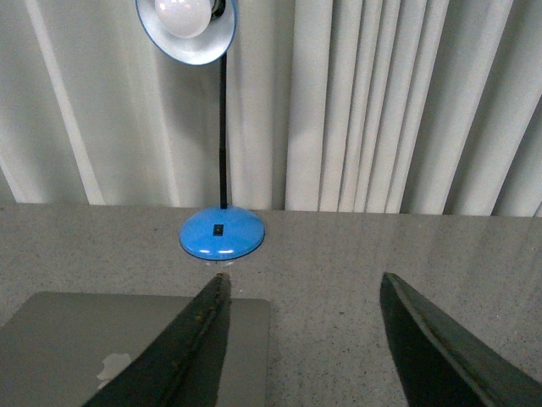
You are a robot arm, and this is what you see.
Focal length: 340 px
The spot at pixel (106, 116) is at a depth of 57 centimetres.
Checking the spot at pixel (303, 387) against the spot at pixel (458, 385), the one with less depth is the spot at pixel (458, 385).
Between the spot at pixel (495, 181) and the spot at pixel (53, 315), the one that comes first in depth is the spot at pixel (53, 315).
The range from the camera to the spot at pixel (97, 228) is 58 centimetres.
